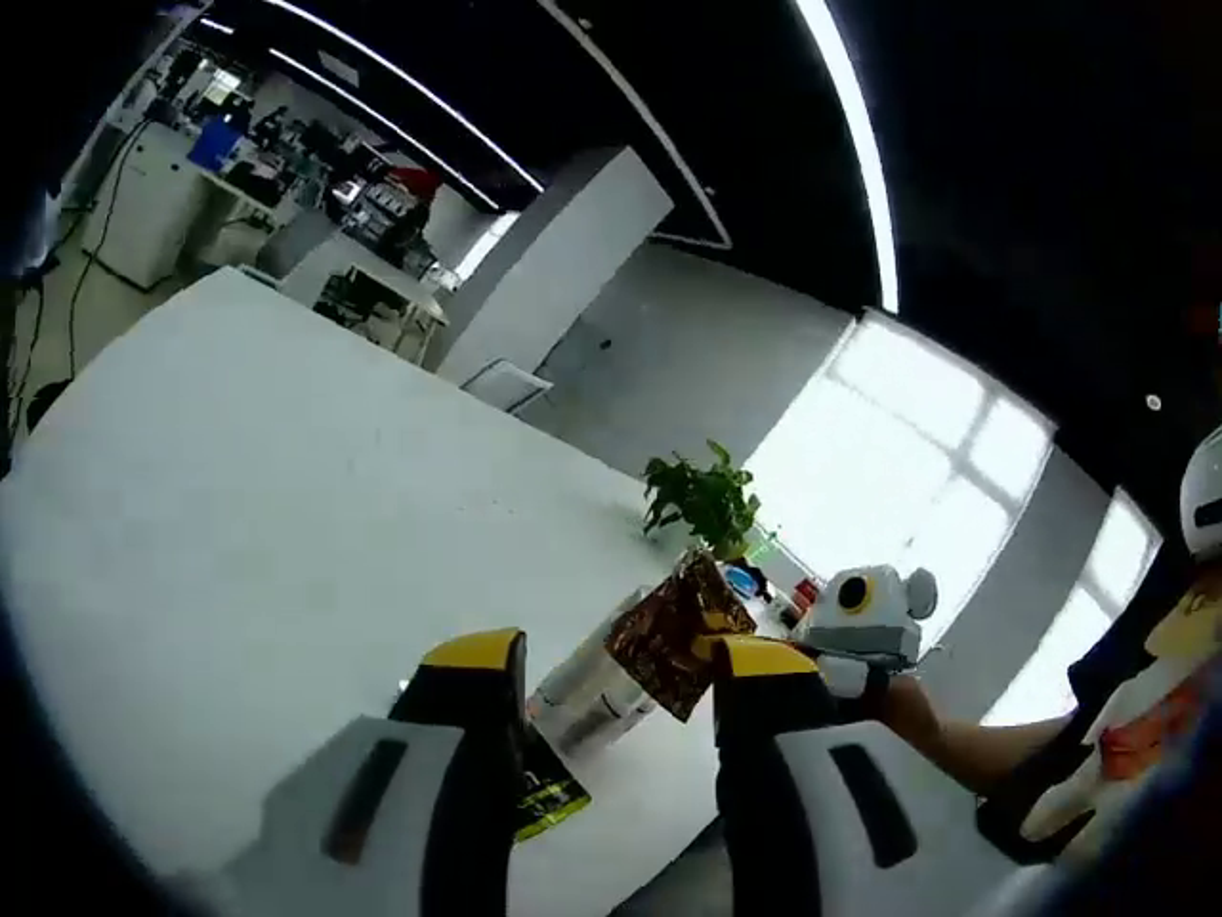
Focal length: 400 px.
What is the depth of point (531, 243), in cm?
254.1
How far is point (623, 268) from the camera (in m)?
3.932
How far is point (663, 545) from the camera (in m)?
1.155
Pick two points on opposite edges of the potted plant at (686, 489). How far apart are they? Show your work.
Real span ≈ 35.4 cm
Endpoints: (645, 475), (755, 514)
Span in pixels = √((755 − 645)² + (514 − 475)²) = 117 px
